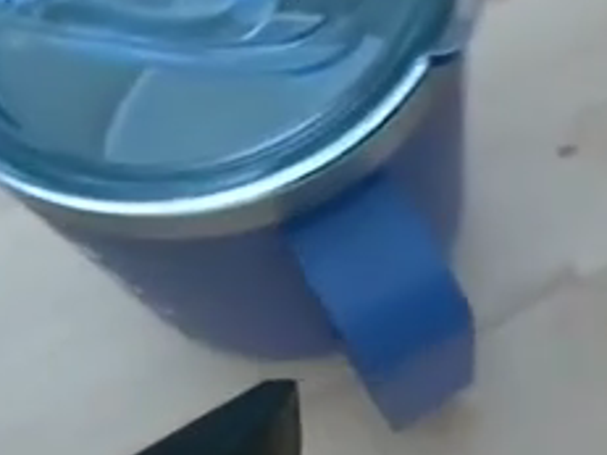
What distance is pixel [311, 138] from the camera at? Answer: Approximately 5.6 in.
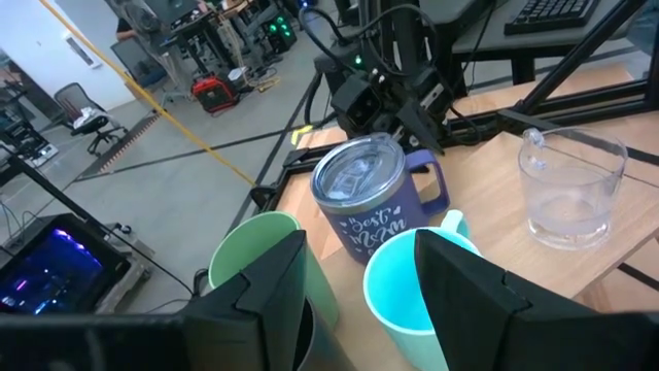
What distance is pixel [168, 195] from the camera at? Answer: Approximately 127.9 in.
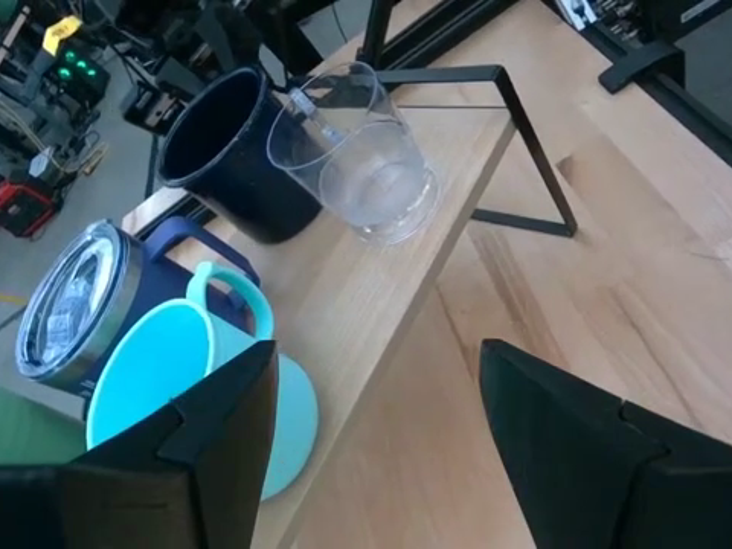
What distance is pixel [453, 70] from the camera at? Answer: Approximately 11.9 in.
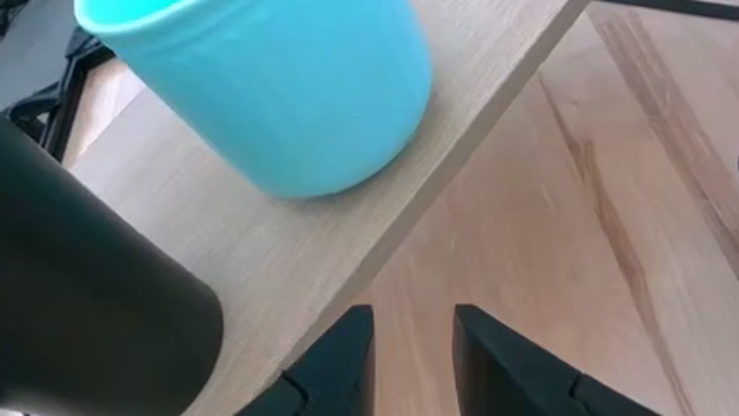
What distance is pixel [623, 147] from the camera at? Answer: Approximately 13.1 in.
